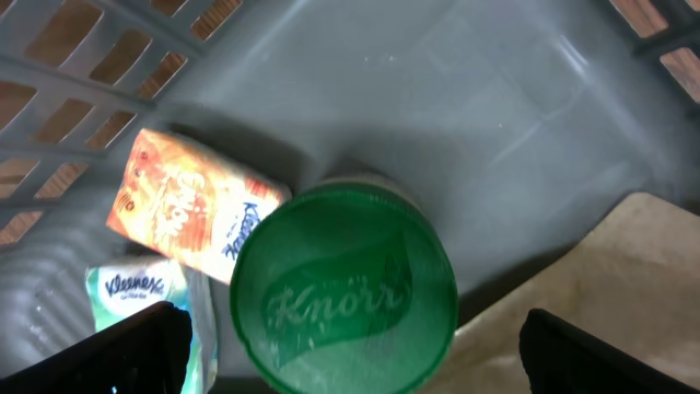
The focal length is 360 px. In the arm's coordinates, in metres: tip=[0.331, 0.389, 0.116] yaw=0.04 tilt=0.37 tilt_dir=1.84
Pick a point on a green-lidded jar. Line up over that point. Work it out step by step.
Green-lidded jar: at (343, 288)
Spot straight below the gripper: (349, 317)
Gap right in the picture ≈ -0.001 m
Gap up in the picture ≈ 0.009 m
Picture right, in the arm's axes = (cos(yaw), sin(yaw)) = (cos(0.04), sin(0.04)) = (0.999, 0.040)
Picture up, in the arm's axes = (-sin(yaw), cos(yaw)) = (-0.040, 0.999)
Move = gap right × picture right + gap up × picture up = -0.001 × (0.999, 0.040) + 0.009 × (-0.040, 0.999) = (-0.001, 0.009) m
Target = tip + move = (0.331, 0.389) + (-0.001, 0.009) = (0.330, 0.398) m
Distance to move = √((-0.001)² + 0.009²) = 0.009 m
Lined up already (within 0.02 m)? 0.009 < 0.02, so yes
